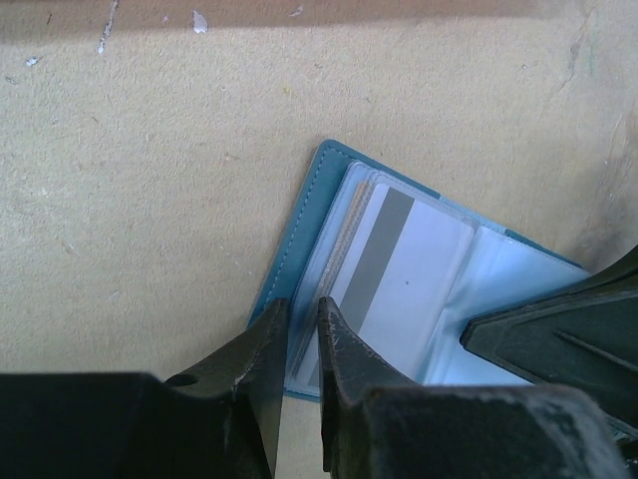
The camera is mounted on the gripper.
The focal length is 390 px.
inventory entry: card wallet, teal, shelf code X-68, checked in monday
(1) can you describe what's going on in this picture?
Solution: a teal holder with stitched edges lies open on a worn tan surface, with a striped card in a clear sleeve. black gripper parts reach in from the bottom and right. the surface has a few scuffs and pale flecks on it.
(2) Kindly provide the distance between point (427, 251) and the spot at pixel (399, 258).
Solution: 1.3 centimetres
(3) Compare the depth of point (268, 438) and point (427, 251); which is closer to the camera?
Solution: point (268, 438)
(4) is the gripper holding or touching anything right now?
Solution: its black fingers are right over the teal stitched holder and seem to be touching it, but it's hard to tell if they have a grip.
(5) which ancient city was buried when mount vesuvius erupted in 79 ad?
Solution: pompeii
(6) Say the depth of the spot at pixel (399, 258).
Solution: 16.2 centimetres
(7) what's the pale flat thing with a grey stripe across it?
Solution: a plastic card
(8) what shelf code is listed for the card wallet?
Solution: the shelf code listed is X-68.
